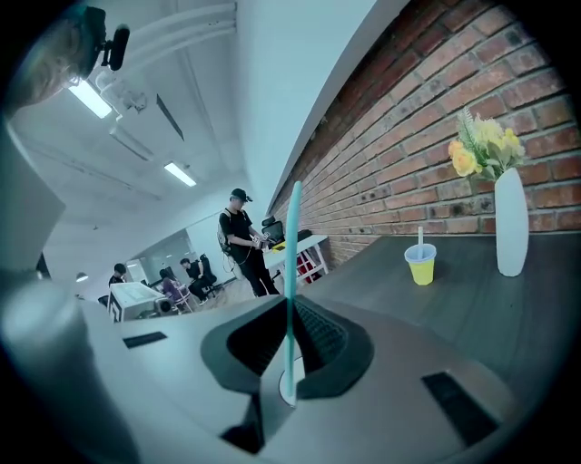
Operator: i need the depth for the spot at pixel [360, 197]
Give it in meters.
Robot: 0.672 m
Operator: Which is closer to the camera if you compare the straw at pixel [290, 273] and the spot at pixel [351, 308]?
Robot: the straw at pixel [290, 273]
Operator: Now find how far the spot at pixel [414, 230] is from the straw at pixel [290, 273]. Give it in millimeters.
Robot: 619 mm
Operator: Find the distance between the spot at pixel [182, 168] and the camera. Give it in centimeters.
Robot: 234.6 cm
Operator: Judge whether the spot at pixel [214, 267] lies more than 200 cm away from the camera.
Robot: yep
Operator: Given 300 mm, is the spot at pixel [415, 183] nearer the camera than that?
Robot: nope
